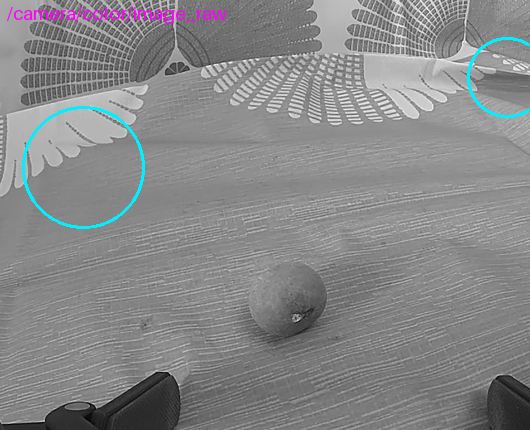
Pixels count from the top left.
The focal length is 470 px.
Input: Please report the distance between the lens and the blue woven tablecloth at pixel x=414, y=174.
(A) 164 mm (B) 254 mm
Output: (B) 254 mm
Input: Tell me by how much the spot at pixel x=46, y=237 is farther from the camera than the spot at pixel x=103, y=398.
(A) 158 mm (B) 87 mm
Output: (B) 87 mm
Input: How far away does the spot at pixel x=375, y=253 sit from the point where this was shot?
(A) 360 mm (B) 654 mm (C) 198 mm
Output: (C) 198 mm
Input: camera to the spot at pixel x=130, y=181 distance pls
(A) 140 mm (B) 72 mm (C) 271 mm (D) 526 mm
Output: (C) 271 mm
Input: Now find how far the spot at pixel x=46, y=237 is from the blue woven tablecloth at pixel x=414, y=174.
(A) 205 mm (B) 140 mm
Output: (A) 205 mm
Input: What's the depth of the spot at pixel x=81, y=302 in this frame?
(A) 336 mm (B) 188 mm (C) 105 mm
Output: (B) 188 mm
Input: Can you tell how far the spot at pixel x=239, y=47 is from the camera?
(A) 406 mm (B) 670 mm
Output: (A) 406 mm
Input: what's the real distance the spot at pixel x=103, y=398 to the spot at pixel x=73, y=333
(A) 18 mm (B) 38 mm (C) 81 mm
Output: (B) 38 mm
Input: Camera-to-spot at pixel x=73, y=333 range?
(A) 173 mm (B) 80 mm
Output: (A) 173 mm
